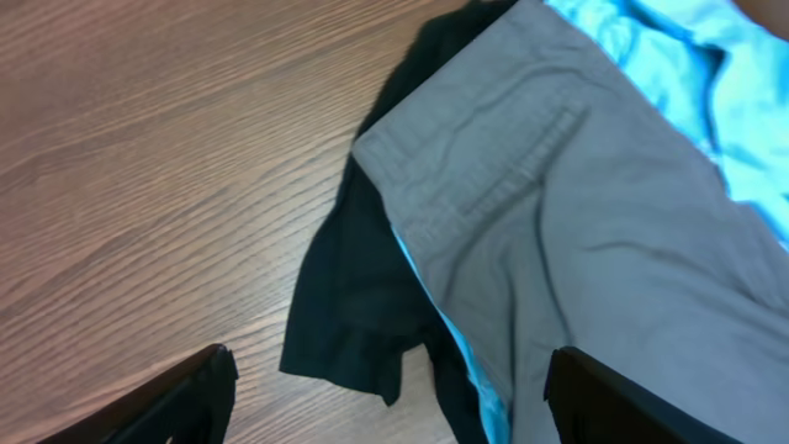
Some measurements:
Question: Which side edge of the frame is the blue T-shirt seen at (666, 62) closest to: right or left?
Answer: Right.

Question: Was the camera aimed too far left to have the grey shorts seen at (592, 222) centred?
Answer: Yes.

